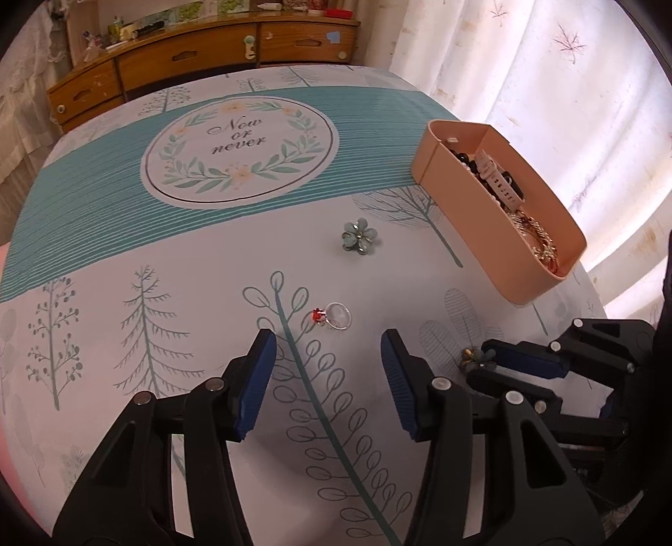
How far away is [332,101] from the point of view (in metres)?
0.288

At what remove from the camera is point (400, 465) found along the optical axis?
0.340 feet

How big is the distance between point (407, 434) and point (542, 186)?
0.872 ft

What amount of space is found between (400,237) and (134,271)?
0.622ft

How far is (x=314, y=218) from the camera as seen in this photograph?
179 mm

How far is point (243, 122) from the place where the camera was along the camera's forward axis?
0.237m

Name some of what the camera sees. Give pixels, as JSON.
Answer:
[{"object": "ring", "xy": [334, 316]}]

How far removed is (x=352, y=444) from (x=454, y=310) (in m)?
0.106

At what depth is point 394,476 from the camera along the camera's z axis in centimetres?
10.0

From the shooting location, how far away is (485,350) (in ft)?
0.428

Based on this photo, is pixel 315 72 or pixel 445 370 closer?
pixel 445 370

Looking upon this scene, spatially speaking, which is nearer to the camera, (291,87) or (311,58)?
(291,87)

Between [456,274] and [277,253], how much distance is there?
12.6 cm

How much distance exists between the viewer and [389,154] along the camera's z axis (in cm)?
23.5

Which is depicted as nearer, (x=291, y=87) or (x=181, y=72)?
(x=291, y=87)

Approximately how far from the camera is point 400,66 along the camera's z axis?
20.78 inches

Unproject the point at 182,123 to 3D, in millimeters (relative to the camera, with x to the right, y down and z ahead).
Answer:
(-171, -163, 234)

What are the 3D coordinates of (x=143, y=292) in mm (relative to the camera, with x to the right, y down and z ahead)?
(-118, 18, 133)
